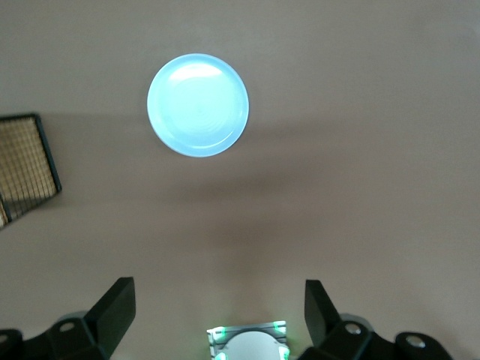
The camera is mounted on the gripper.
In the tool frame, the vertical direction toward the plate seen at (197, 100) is up.
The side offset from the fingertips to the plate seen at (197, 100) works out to 0.069m to the left.
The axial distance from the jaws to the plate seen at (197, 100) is 0.406m.
